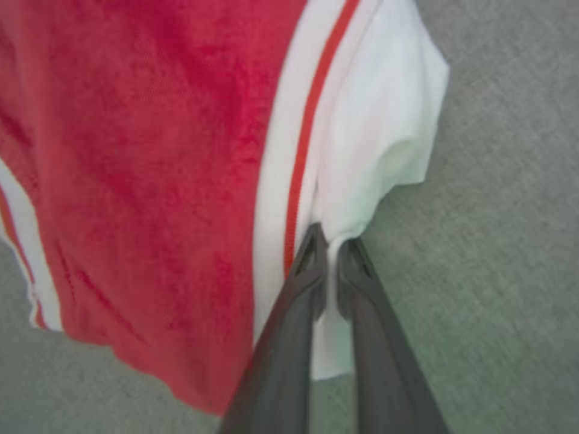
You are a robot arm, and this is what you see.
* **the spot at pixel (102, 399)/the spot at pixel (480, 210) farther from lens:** spot at pixel (102, 399)
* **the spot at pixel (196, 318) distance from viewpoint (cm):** 10.7
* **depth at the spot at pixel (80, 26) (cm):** 10.7
